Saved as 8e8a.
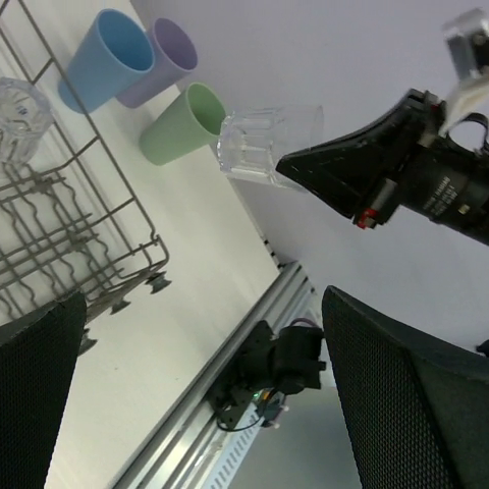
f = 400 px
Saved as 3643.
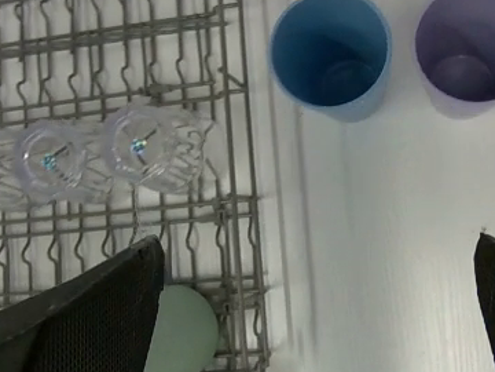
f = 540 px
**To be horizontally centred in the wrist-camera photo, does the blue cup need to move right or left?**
Left

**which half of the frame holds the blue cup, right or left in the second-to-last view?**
Left

